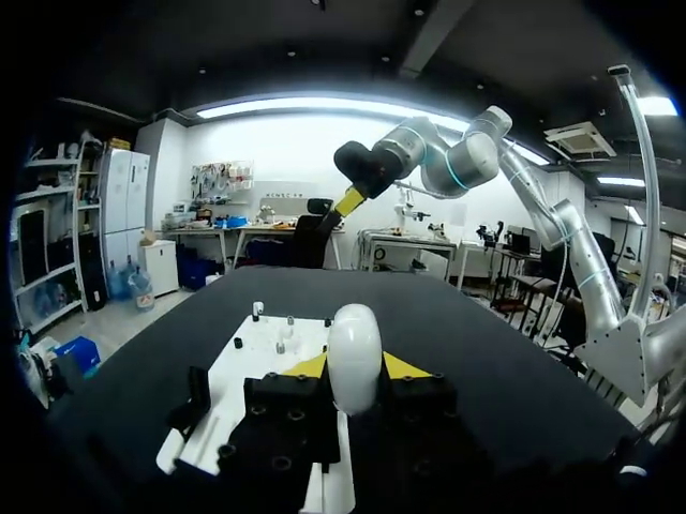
lens-to-point column 432, row 227 distance: 2.54 meters
range point column 267, row 112 to point column 267, row 182: 1.17 meters
more remote of point column 267, row 112 and point column 440, row 292: point column 267, row 112
point column 277, row 412 observed depth: 0.06 meters
point column 267, row 182 z-depth: 2.81 meters
distance camera to point column 418, row 152: 0.41 meters
point column 384, row 194 distance from viewpoint: 2.97 meters
